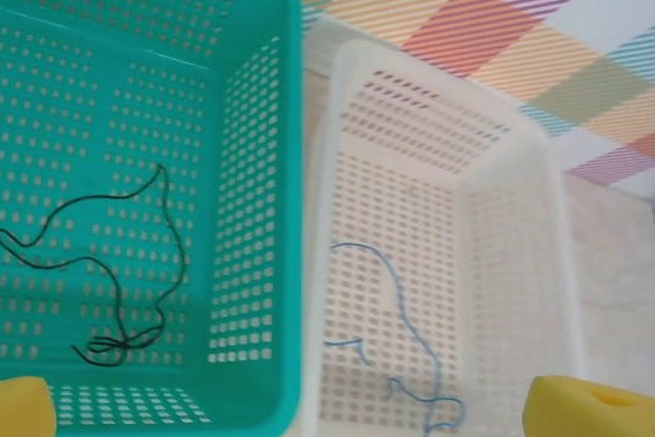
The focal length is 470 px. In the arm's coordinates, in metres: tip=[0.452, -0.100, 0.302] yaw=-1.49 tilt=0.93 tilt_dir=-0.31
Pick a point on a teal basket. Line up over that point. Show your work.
Teal basket: pixel (79, 60)
Going straight down, the gripper lands at: (121, 410)
Error right in the picture ~ -0.057 m
Error up in the picture ~ 0.267 m
Picture right, in the arm's axes = (cos(yaw), sin(yaw)) = (cos(-1.49), sin(-1.49)) = (0.081, -0.997)
Picture up, in the arm's axes = (-sin(yaw), cos(yaw)) = (0.997, 0.081)
Move = error right * picture right + error up * picture up = -0.057 * (0.081, -0.997) + 0.267 * (0.997, 0.081) = (0.262, 0.078) m
New position = tip + move = (0.452, -0.100) + (0.262, 0.078) = (0.714, -0.022) m
Distance to move = sqrt(0.262**2 + 0.078**2) = 0.273 m
Lined up already (within 0.02 m)? 0.273 >= 0.02, so no
